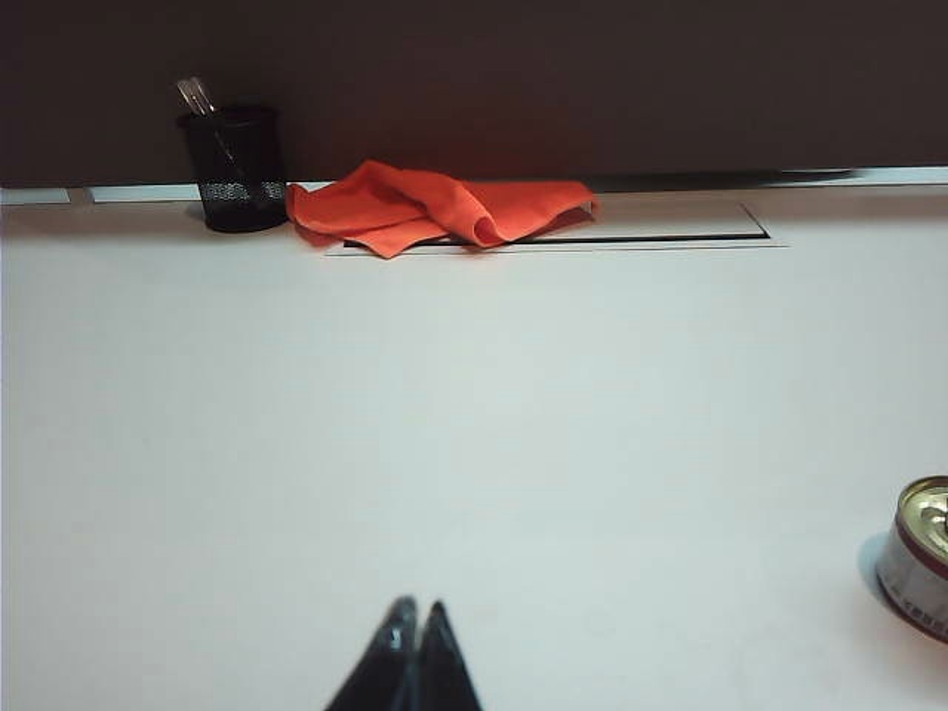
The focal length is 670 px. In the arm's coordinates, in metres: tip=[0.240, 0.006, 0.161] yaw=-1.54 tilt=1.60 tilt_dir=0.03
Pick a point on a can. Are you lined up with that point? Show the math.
Can: at (913, 562)
Going straight down, the gripper lands: below the image
Offset right in the image ≈ 0.160 m
Offset up in the image ≈ 0.121 m
Image right, in the arm's axes = (cos(yaw), sin(yaw)) = (cos(-1.54), sin(-1.54)) = (0.031, -1.000)
Image up, in the arm's axes = (-sin(yaw), cos(yaw)) = (1.000, 0.031)
Move = offset right · image right + offset up · image up = 0.160 · (0.031, -1.000) + 0.121 · (1.000, 0.031) = (0.126, -0.156) m
New position = tip + move = (0.240, 0.006) + (0.126, -0.156) = (0.366, -0.150) m
Distance to move = √(0.126² + (-0.156)²) = 0.201 m
Lined up (within 0.02 m)? 0.201 ≥ 0.02, so no
